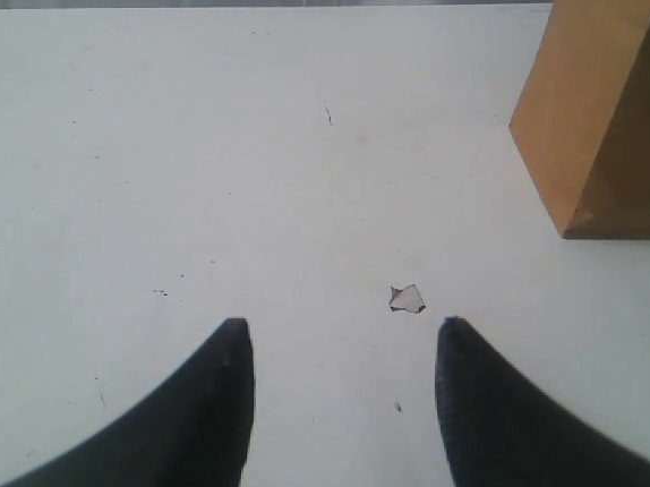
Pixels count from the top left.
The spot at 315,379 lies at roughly 0.278 m from the camera.
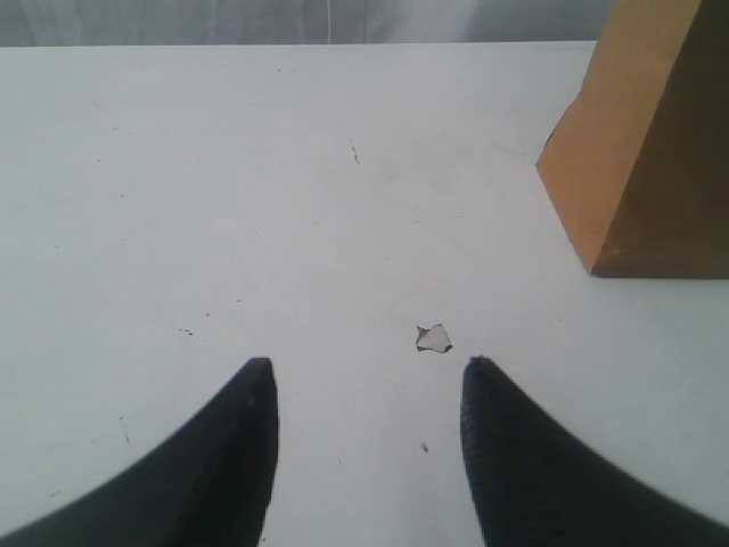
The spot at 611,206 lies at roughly 0.371 m from the camera.
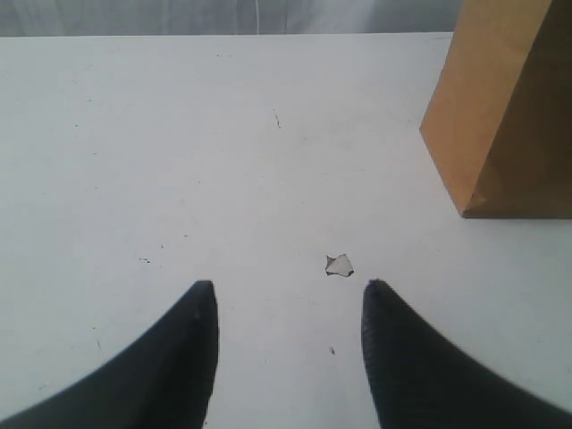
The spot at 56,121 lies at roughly 0.462 m from the camera.
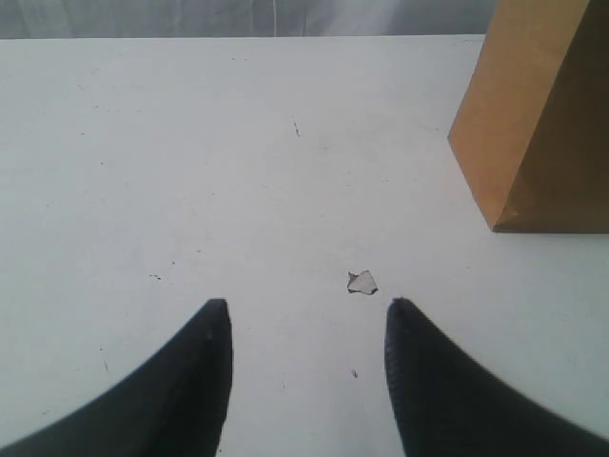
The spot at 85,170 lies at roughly 0.436 m from the camera.
